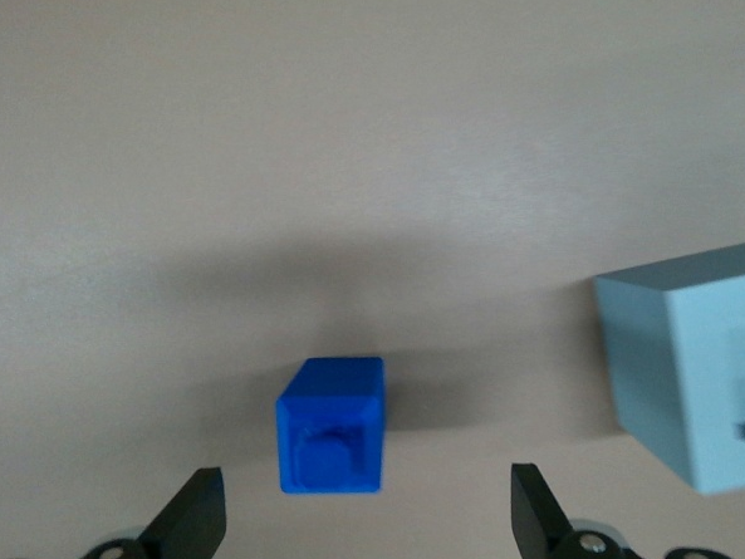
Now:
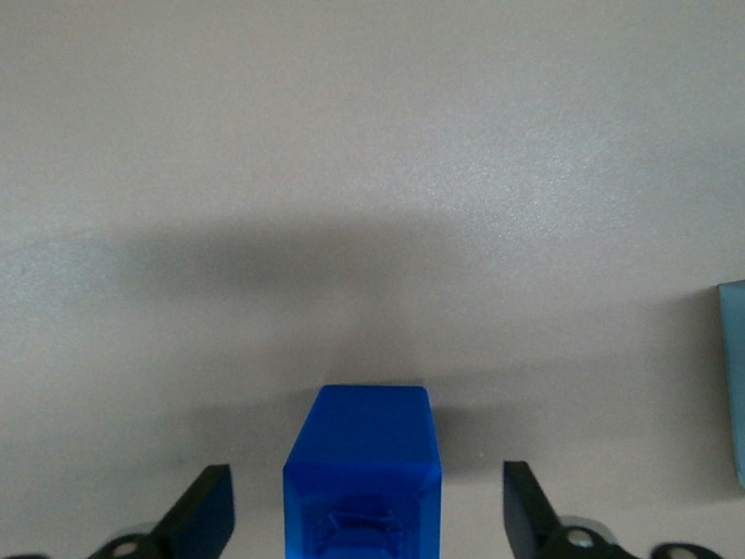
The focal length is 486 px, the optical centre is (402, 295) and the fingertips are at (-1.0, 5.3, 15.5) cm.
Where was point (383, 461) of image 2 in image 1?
[341, 395]
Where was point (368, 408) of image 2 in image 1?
[337, 370]
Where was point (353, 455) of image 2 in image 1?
[321, 392]
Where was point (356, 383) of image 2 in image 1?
[331, 356]
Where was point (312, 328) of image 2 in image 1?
[297, 317]
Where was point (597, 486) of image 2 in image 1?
[514, 430]
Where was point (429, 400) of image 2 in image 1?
[384, 365]
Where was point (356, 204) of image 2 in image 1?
[325, 226]
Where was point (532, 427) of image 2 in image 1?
[463, 386]
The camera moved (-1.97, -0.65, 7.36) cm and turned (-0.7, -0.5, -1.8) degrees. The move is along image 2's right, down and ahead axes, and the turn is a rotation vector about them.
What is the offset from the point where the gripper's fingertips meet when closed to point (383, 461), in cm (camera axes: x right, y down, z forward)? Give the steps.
Same point in image 1: (341, 395)
Lens distortion: small
With the camera's turn undone = (341, 395) rotated by (0.7, 0.5, 1.8) degrees = (342, 387)
Parallax in y = 387 - 461 = -74 px
Pixels from centre = 387 - 295 = 92 px
Depth = (focal length · move down - pixels from centre · move ahead) / parallax = (486 · (-0.65) - 92 · 7.36) / (-74) = (-315.9 - 677.12) / (-74) = -993.02 / (-74) = 13.4 cm
Right of the camera = (x - centre x) · depth / focal length = (383 - 402) · 13.4 / 486 = -0.5 cm
Down from the camera = (y - centre y) · depth / focal length = (461 - 295) · 13.4 / 486 = 4.6 cm
From the fingertips = (right, down, depth) - fingertips = (-0.5, 4.6, 13.4) - (-1.0, 5.3, 15.5) = (0.5, -0.7, -2.1) cm
If I closed now, would that point be between the fingertips? yes
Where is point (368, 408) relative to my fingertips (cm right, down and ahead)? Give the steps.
Same point in image 1: (337, 370)
Lens distortion: small
With the camera's turn undone = (337, 370) rotated by (0.7, 0.5, 1.8) degrees = (339, 362)
Parallax in y = 362 - 408 = -46 px
Pixels from centre = 362 - 295 = 67 px
Depth = (focal length · move down - pixels from centre · move ahead) / parallax = (486 · (-0.65) - 67 · 7.36) / (-46) = (-315.9 - 493.12) / (-46) = -809.02 / (-46) = 17.6 cm
Right of the camera = (x - centre x) · depth / focal length = (368 - 402) · 17.6 / 486 = -1.2 cm
Down from the camera = (y - centre y) · depth / focal length = (408 - 295) · 17.6 / 486 = 4.1 cm
From the fingertips = (right, down, depth) - fingertips = (-1.2, 4.1, 17.6) - (-1.0, 5.3, 15.5) = (-0.2, -1.2, 2.1) cm
If I closed now, would that point be between the fingertips? no
